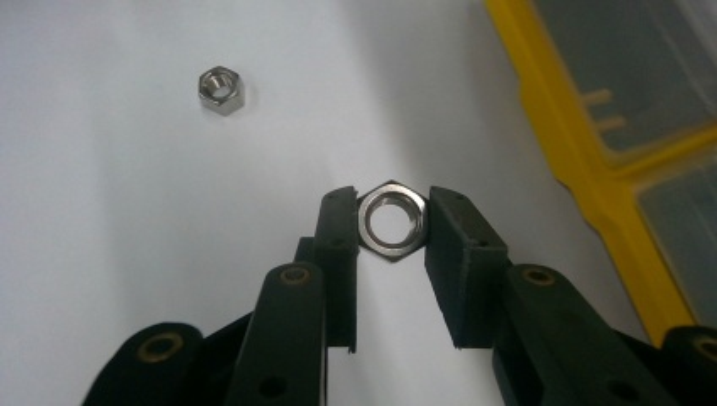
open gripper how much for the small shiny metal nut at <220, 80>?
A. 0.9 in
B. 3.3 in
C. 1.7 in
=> A
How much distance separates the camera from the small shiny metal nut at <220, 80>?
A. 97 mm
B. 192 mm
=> B
